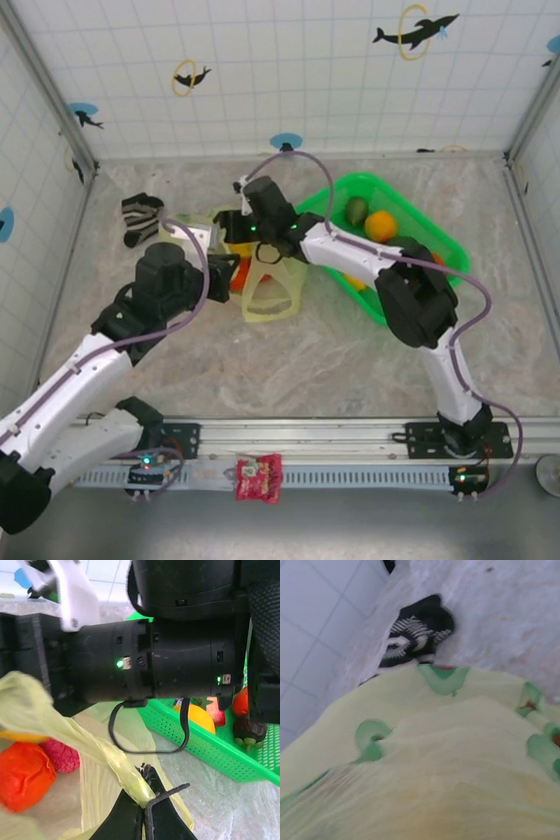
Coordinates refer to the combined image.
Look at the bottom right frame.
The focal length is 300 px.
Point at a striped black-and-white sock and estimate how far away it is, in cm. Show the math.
Location: (415, 626)
Edge pixels: (392, 666), (441, 601)
Size in the image = √((441 − 392)² + (666 − 601)²) = 81 px
True size ≈ 10.1 cm
Distance from the camera = focal length × true size ÷ size in the image = 300 × 10.1 ÷ 81 = 37.4 cm
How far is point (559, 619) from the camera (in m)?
0.28
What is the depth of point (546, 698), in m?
0.25
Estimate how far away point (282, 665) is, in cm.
46.6
